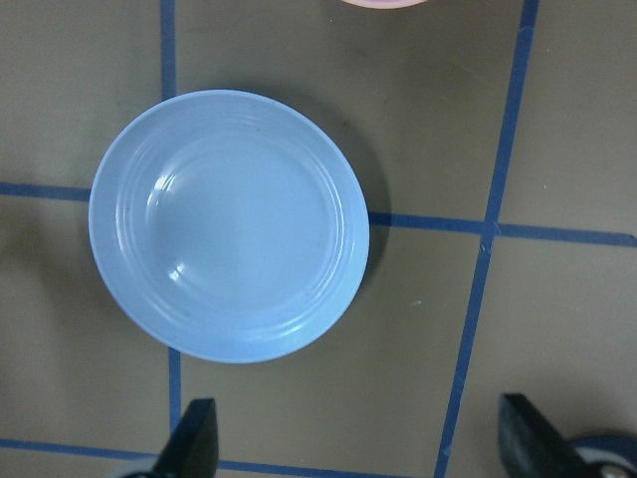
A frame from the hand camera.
Measured from the camera, the point at 376,353 is 15 inches away.
The camera sees the point at 598,148 at a depth of 13 inches.
Of the point at 59,288 and the point at 472,43, the lower depth value goes to the point at 472,43.
When the point at 524,435 and the point at 300,435 are compared by distance to the camera, the closer is the point at 524,435.
The real-world distance between the point at 376,353 and the point at 598,148 is approximately 9 inches.
The depth of the point at 72,349 is 15 inches.
The straight-line distance between the point at 524,435 and the point at 59,288 is 14 inches.
